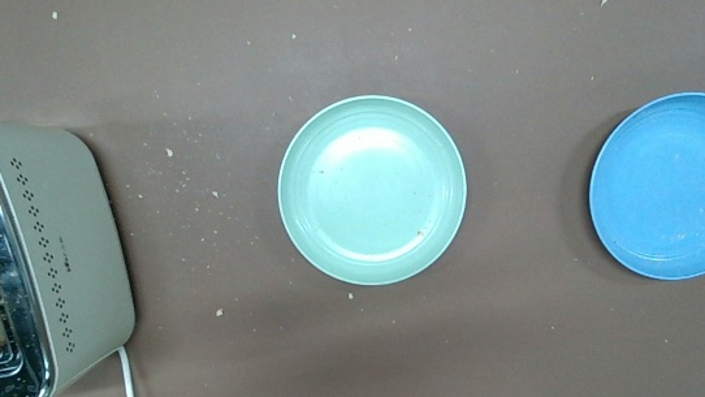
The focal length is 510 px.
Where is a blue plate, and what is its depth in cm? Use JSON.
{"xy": [680, 184], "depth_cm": 54.8}
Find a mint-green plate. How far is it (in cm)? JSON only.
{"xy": [372, 190], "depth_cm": 54.6}
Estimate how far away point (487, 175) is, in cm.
55.0
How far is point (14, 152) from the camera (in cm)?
40.4
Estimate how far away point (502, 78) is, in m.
0.533
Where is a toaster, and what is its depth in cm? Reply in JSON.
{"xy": [55, 255], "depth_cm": 42.3}
